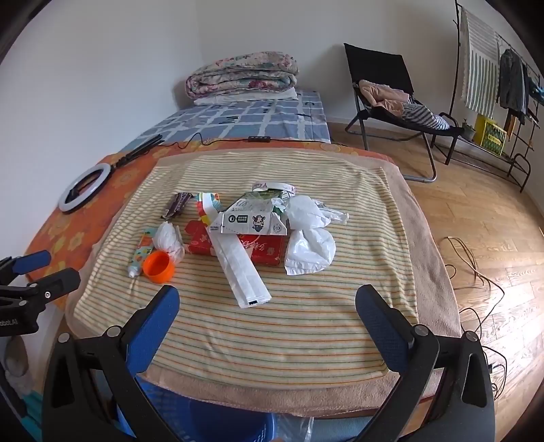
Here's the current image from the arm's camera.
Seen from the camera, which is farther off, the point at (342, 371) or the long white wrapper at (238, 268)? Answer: the long white wrapper at (238, 268)
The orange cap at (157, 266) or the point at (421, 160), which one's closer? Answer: the orange cap at (157, 266)
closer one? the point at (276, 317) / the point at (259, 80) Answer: the point at (276, 317)
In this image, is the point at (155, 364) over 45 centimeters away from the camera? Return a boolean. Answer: false
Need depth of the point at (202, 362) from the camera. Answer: roughly 19.8 centimeters
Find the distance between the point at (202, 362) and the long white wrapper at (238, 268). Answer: roughly 12.7 centimeters
